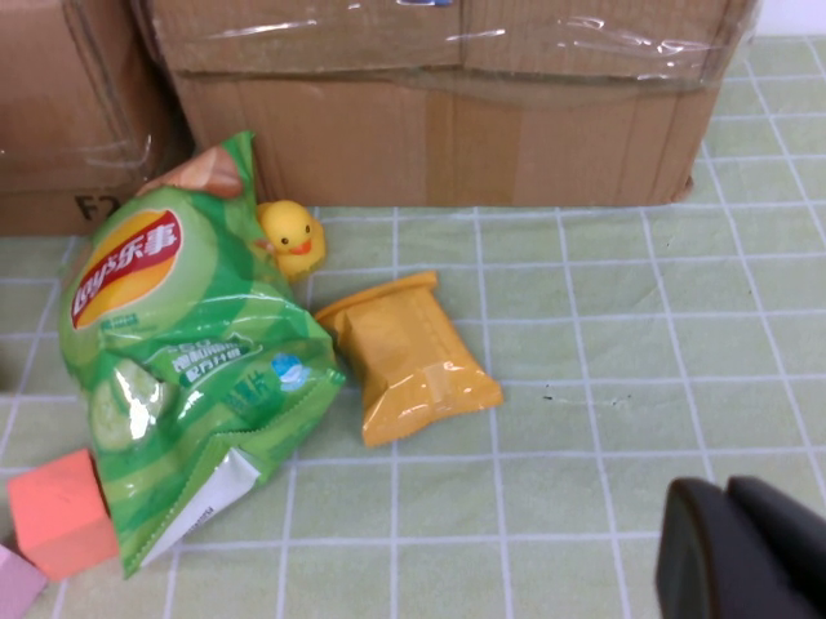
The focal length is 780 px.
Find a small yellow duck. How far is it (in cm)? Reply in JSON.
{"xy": [293, 232], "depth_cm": 41.4}
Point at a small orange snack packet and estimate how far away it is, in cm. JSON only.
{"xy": [420, 377], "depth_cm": 36.9}
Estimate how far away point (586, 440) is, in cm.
37.4
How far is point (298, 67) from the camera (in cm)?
38.4
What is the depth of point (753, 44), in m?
0.559
